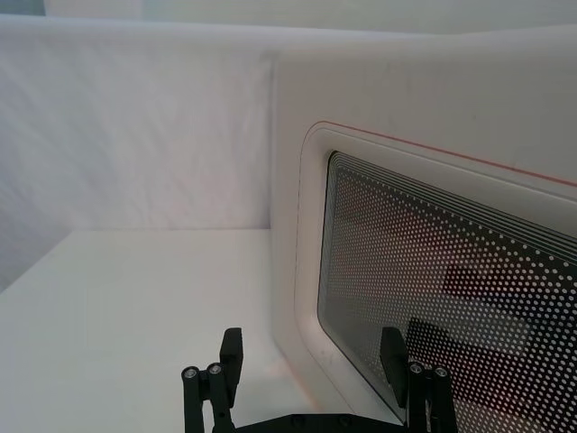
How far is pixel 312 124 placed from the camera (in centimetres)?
21.7

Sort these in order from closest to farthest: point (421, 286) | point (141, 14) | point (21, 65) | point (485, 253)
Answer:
point (485, 253) < point (421, 286) < point (21, 65) < point (141, 14)

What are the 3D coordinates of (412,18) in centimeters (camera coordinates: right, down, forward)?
(19.8, -32.6, 58.3)

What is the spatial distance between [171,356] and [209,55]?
36.7cm

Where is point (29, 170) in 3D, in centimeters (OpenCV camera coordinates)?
(-37.2, -6.6, 50.2)

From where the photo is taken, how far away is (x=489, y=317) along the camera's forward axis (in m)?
0.137

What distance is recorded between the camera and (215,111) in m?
0.496

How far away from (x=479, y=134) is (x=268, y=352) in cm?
28.3

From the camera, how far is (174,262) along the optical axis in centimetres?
47.5

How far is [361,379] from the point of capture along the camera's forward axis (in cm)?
22.8

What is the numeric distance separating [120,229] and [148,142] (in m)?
0.148

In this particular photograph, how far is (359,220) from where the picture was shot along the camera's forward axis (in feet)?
0.662

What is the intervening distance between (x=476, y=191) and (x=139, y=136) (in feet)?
1.568

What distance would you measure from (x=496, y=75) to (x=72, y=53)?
50.7cm

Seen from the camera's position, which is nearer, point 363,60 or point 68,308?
point 363,60

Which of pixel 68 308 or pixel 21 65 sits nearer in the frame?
pixel 68 308

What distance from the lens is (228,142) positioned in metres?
0.517

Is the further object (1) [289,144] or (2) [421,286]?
(1) [289,144]

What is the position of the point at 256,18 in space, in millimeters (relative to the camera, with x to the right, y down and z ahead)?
(-54, -302, 542)

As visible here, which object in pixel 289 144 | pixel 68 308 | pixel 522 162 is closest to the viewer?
pixel 522 162

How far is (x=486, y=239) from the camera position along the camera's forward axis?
133 mm

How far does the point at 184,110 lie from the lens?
1.613ft

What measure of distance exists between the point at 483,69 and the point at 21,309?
452 mm
